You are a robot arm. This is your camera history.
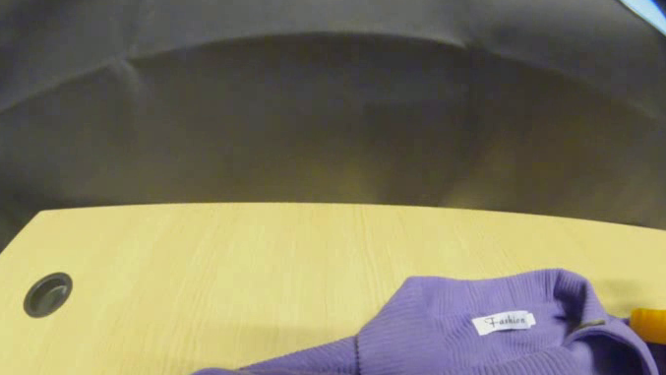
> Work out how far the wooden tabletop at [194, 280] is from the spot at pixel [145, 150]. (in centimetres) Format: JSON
{"result_cm": 18.4}
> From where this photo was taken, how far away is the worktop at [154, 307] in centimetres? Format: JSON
{"result_cm": 18.4}
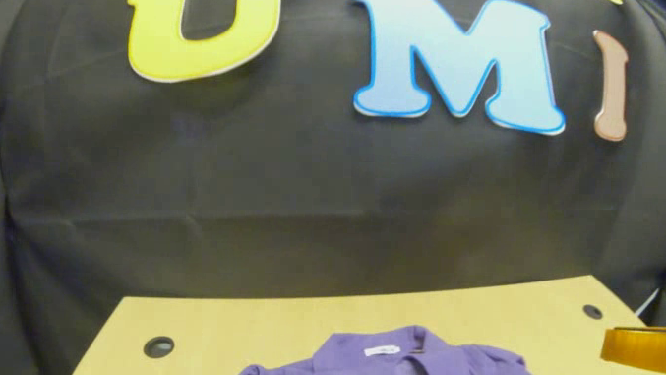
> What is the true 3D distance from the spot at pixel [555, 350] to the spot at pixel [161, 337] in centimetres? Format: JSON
{"result_cm": 73.0}
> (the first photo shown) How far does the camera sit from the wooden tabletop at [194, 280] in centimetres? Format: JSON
{"result_cm": 21.3}
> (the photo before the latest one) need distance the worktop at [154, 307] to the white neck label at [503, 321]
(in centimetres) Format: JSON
{"result_cm": 25.0}
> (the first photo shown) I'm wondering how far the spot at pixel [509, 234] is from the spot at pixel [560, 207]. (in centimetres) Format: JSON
{"result_cm": 10.8}
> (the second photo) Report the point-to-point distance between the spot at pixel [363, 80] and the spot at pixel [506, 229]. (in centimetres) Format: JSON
{"result_cm": 42.6}
